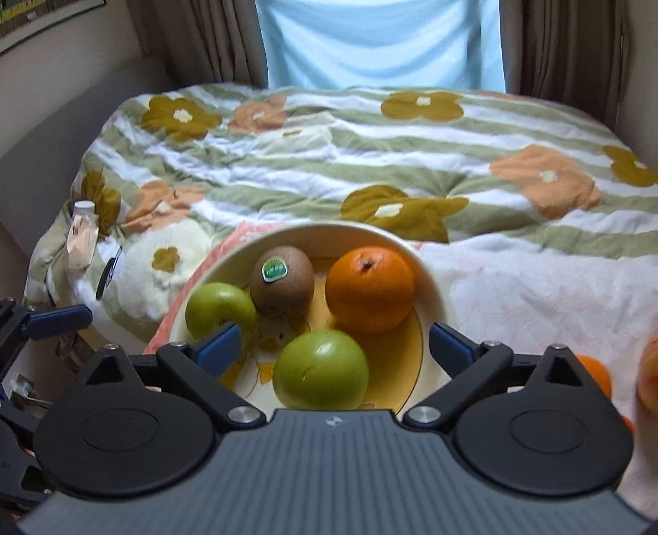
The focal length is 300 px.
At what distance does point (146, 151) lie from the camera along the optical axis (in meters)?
0.86

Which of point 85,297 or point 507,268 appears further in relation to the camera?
point 85,297

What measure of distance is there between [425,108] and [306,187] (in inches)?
18.65

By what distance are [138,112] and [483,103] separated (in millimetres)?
1206

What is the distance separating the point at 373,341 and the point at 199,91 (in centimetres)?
135.7

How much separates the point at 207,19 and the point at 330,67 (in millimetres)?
647

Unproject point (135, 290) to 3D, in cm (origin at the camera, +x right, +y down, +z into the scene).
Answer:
(-40.9, 7.8, 54.2)

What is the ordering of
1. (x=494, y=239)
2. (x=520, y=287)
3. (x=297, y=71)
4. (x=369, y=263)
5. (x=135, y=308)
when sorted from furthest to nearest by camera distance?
(x=297, y=71), (x=135, y=308), (x=494, y=239), (x=520, y=287), (x=369, y=263)

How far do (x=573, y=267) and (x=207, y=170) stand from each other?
0.91 meters

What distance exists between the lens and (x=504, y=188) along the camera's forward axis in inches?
22.28

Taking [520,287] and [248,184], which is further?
[248,184]

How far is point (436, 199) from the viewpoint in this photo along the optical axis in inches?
22.44

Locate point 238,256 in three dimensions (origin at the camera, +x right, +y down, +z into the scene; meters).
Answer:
(-0.079, 0.003, 0.252)

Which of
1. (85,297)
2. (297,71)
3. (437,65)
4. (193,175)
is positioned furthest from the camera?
(297,71)

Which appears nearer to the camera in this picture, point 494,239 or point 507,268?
point 507,268

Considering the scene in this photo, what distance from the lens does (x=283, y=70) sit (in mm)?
1343

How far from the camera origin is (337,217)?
0.62 metres

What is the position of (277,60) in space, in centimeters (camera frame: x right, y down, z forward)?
(-27.2, -96.8, 130.7)

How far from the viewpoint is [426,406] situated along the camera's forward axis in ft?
0.20

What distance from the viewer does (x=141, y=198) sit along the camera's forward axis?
2.478 feet

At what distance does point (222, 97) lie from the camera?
116.6cm

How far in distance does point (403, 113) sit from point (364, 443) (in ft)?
3.10

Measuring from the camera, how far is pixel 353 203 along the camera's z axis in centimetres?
63.2
